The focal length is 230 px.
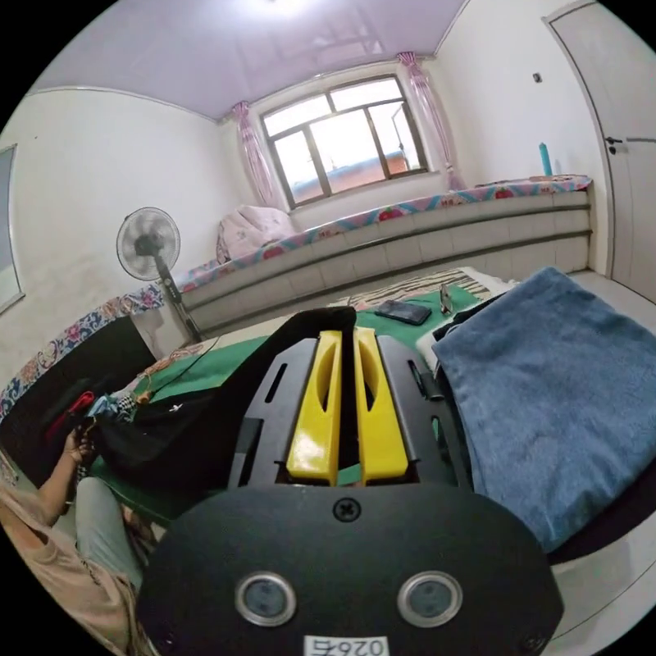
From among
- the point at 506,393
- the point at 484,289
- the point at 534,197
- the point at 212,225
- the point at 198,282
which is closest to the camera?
the point at 506,393

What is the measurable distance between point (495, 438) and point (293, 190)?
4412mm

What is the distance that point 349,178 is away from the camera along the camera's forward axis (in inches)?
137.69

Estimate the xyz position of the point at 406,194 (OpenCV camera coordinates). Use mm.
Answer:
(1229, -2202, 3288)

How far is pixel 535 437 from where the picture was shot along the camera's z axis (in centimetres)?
20.5

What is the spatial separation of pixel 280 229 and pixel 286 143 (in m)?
1.739

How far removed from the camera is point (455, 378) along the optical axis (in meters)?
0.374

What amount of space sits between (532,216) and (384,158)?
2.828 metres

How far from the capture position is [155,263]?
1.538m

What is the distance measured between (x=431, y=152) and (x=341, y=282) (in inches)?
126.26

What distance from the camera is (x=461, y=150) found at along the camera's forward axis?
8.778 ft

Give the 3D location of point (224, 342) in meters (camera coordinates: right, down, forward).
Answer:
(-0.629, 0.081, 1.326)

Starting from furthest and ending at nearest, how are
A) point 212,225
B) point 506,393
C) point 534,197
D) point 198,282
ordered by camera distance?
point 212,225
point 198,282
point 534,197
point 506,393

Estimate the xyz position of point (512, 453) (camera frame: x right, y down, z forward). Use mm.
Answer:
(239, 165, 211)

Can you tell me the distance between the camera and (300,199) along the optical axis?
3.766m

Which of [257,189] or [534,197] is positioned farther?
[257,189]

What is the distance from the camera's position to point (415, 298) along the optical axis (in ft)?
3.003

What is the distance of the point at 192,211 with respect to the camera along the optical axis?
99.96 inches

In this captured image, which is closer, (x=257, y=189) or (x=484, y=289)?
(x=484, y=289)

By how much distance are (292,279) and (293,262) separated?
13.7 centimetres

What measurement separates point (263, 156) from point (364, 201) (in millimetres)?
1899

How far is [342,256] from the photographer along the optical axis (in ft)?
5.590

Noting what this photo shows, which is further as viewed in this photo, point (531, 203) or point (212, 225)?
point (212, 225)
